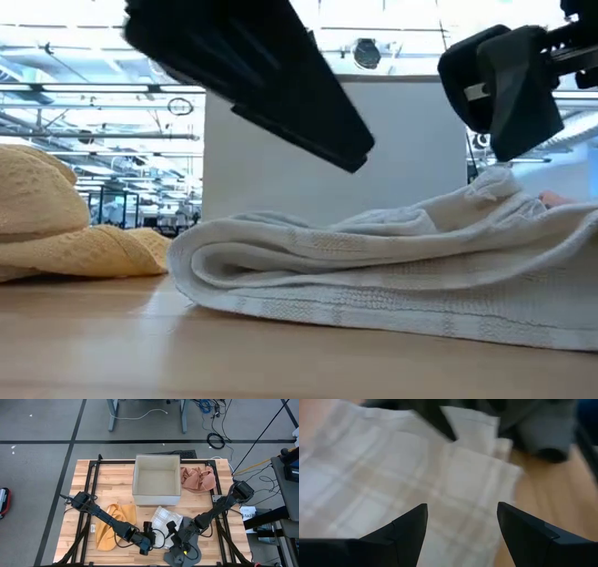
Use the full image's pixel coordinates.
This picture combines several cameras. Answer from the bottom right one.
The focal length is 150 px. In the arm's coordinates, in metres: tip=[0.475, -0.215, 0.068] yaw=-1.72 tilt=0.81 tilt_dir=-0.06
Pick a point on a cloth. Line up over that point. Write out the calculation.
Cloth: at (392, 483)
Where the gripper would land: (465, 528)
Error right in the image ≈ -0.095 m
Error up in the image ≈ 0.061 m
Image right, in the arm's axes = (cos(yaw), sin(yaw)) = (cos(-1.72), sin(-1.72)) = (-0.149, -0.989)
Image up, in the arm's axes = (-sin(yaw), cos(yaw)) = (0.989, -0.149)
Move = error right × image right + error up × image up = -0.095 × (-0.149, -0.989) + 0.061 × (0.989, -0.149) = (0.074, 0.085) m
Goal = tip + move = (0.475, -0.215) + (0.074, 0.085) = (0.549, -0.130) m
Length of the move = √(0.074² + 0.085²) = 0.113 m
Already lined up (within 0.02 m)? 0.113 ≥ 0.02, so no
